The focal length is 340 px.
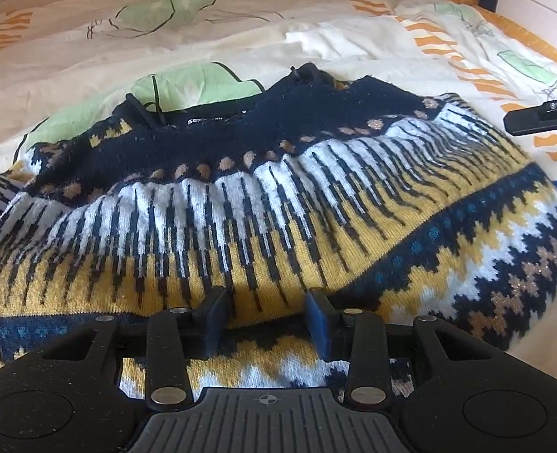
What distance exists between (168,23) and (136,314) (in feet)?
1.804

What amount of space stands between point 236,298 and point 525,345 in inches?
5.62

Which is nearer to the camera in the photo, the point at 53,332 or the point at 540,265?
the point at 53,332

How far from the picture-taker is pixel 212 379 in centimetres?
12.1

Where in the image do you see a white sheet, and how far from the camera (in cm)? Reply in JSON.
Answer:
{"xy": [45, 65], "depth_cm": 37.2}

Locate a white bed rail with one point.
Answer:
[544, 2]

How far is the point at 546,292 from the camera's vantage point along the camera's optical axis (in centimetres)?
13.8

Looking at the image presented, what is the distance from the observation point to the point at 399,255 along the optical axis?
0.504 ft

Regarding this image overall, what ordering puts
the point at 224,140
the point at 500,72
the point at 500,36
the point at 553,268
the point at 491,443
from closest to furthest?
the point at 491,443, the point at 553,268, the point at 224,140, the point at 500,72, the point at 500,36

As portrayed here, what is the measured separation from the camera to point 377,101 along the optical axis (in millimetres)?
255

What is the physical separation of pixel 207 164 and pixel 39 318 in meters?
0.132

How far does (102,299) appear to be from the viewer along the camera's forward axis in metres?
0.130

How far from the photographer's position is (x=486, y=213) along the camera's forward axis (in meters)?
0.169

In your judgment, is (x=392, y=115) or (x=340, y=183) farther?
(x=392, y=115)

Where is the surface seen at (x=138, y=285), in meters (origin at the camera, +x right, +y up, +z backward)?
(-0.063, -0.027, -0.141)

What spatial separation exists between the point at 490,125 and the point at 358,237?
175 mm

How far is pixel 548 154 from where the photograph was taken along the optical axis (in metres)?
0.263

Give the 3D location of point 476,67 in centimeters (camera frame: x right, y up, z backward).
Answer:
(30.1, 23.6, -40.5)

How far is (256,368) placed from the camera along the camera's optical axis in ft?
0.410
